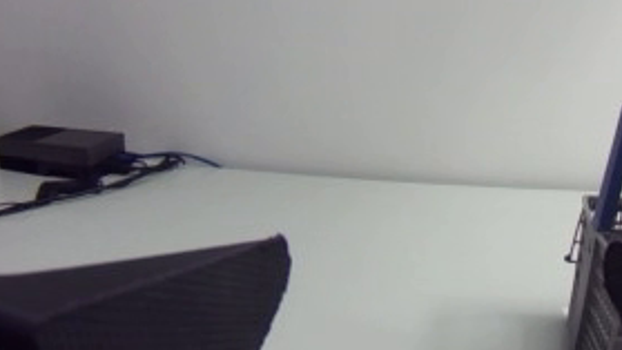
line length the spot at pixel (50, 85) to the basket near (605, 346) = 40.2 inches.
the basket near (605, 346) observed depth = 10.6 inches.
the spot at pixel (103, 108) observed depth = 35.9 inches.
distance from camera to the spot at pixel (81, 130) = 34.7 inches.
nearer the camera, the spot at pixel (50, 85) or the spot at pixel (34, 226) = The spot at pixel (34, 226).
more distant: the spot at pixel (241, 282) or the spot at pixel (170, 224) = The spot at pixel (170, 224).
